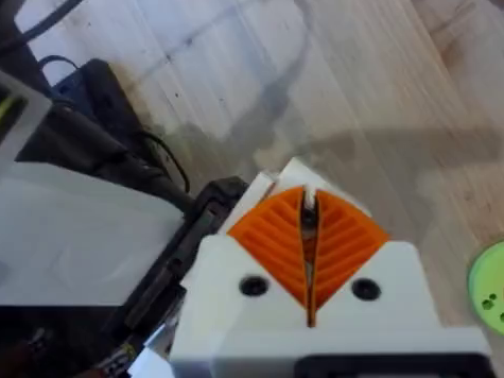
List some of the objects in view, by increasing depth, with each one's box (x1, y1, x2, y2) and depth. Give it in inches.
dark round object: [351, 278, 381, 300], 3.8 in
dark round object: [240, 276, 268, 297], 3.8 in

